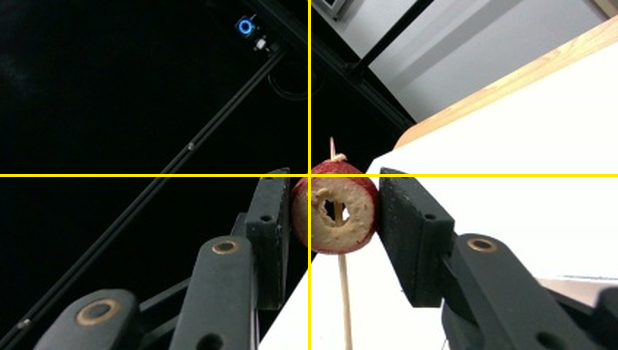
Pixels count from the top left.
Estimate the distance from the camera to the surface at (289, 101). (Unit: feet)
5.0 feet
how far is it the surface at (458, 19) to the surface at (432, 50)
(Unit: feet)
0.6 feet
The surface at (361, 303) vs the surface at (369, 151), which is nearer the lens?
The surface at (361, 303)
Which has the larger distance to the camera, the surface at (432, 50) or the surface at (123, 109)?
The surface at (432, 50)
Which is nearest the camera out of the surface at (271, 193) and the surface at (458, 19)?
The surface at (271, 193)
